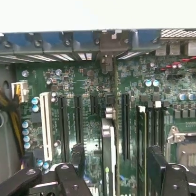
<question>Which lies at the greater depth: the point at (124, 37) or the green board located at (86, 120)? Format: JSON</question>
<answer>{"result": "green board located at (86, 120)"}</answer>
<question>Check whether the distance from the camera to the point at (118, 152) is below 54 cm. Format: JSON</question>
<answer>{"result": true}</answer>
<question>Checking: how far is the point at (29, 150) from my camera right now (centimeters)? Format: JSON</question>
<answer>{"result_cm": 24.9}</answer>
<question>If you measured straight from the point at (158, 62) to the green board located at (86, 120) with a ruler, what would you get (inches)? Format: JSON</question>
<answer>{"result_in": 4.8}</answer>
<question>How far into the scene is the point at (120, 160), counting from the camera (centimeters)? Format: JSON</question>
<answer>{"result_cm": 25.7}</answer>
